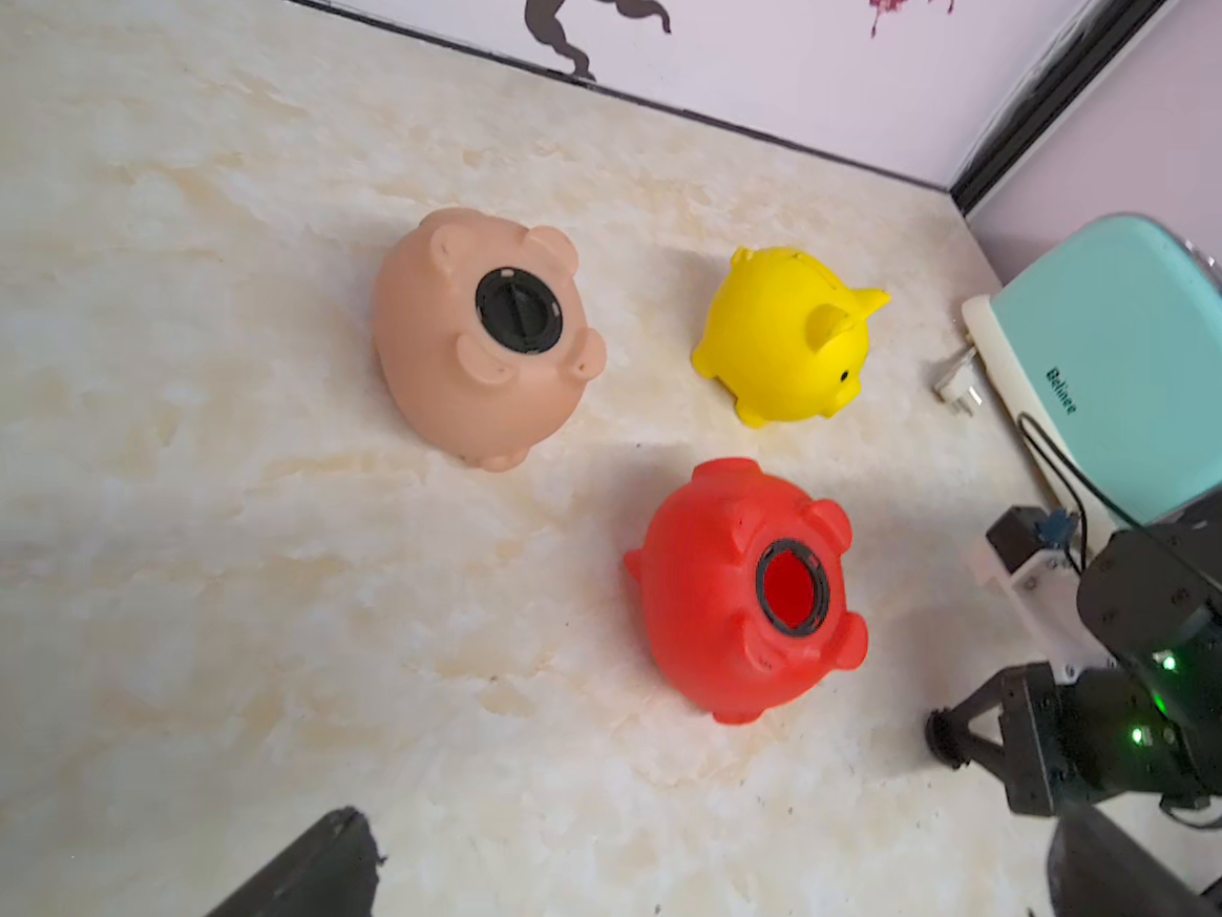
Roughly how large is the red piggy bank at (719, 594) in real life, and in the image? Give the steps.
Real span ≈ 10.0 cm
Endpoints: (642, 617), (840, 560)
Apparent span = √((840 − 642)² + (617 − 560)²) = 206 px
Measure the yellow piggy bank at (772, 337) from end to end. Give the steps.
Real span ≈ 10.7 cm
Endpoints: (708, 314), (860, 370)
Apparent span = √((860 − 708)² + (370 − 314)²) = 162 px
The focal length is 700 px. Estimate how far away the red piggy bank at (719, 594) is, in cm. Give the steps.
Depth = focal length × real span ÷ apparent span = 700 × 10.0 ÷ 206 = 34.0 cm
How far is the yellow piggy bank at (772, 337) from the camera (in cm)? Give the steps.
Depth = focal length × real span ÷ apparent span = 700 × 10.7 ÷ 162 = 46.2 cm
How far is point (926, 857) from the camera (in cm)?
40.0
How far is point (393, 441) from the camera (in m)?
0.37
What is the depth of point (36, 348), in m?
0.32
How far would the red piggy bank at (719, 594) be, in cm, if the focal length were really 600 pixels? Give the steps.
Depth = focal length × real span ÷ apparent span = 600 × 10.0 ÷ 206 = 29.1 cm
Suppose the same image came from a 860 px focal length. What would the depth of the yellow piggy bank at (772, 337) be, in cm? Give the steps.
Depth = focal length × real span ÷ apparent span = 860 × 10.7 ÷ 162 = 56.8 cm
